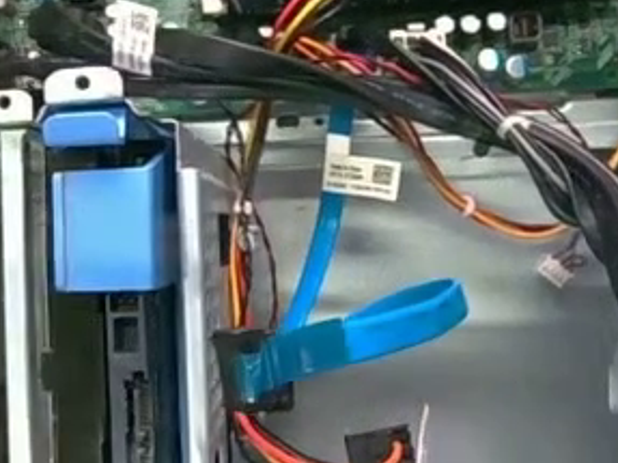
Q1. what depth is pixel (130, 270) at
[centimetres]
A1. Pixel (130, 270) appears at a camera distance of 17.9 cm.

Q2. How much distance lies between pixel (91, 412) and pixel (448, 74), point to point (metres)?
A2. The direct distance between pixel (91, 412) and pixel (448, 74) works out to 0.146 m.

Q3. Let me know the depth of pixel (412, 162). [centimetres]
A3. Pixel (412, 162) appears at a camera distance of 33.4 cm.

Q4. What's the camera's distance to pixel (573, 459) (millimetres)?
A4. The distance from the camera to pixel (573, 459) is 333 mm.

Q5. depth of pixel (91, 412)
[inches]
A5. Seen from the camera, pixel (91, 412) lies at a depth of 7.2 in.

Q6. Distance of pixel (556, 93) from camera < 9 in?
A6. no

